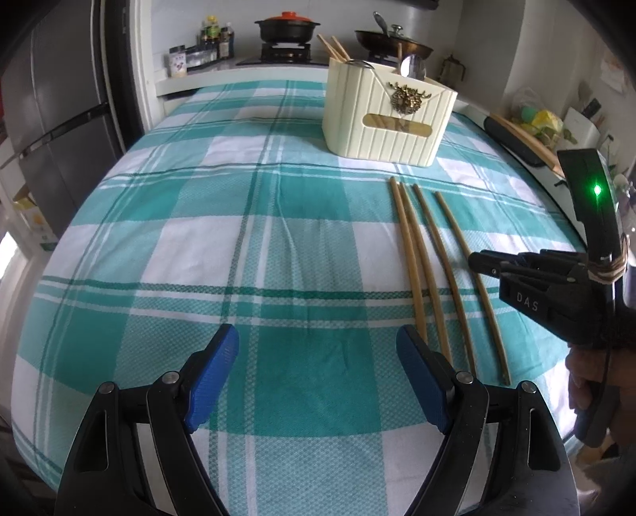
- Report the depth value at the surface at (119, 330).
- 13.4 centimetres.
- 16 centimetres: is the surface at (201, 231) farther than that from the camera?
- Yes.
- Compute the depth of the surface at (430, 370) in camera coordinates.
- 7.8 centimetres.
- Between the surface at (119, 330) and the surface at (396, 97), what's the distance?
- 35.8 centimetres.
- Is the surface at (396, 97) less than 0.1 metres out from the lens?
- No.
